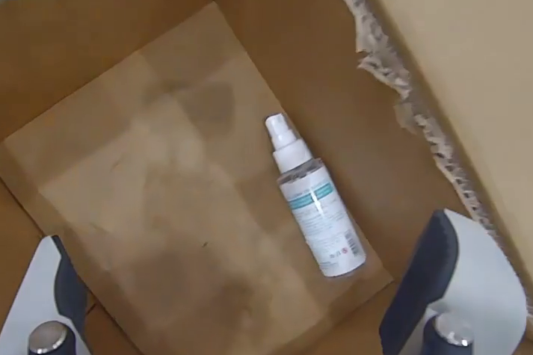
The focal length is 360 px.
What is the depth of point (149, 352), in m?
0.298
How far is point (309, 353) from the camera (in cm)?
31.3
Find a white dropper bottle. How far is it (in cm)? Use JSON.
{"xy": [307, 187], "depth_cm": 27.2}
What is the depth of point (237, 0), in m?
0.245
